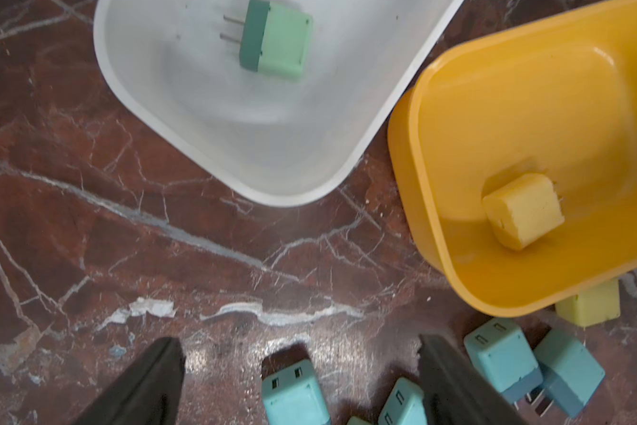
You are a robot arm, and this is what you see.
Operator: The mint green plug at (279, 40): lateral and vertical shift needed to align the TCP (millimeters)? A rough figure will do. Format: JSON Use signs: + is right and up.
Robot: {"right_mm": -13, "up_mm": 64}
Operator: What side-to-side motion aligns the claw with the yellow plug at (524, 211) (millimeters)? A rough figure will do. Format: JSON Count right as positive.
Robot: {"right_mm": 169}
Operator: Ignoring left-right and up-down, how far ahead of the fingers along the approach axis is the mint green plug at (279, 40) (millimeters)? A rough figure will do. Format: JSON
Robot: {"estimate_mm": 168}
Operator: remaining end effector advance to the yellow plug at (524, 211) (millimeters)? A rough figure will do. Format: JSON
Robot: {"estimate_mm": 140}
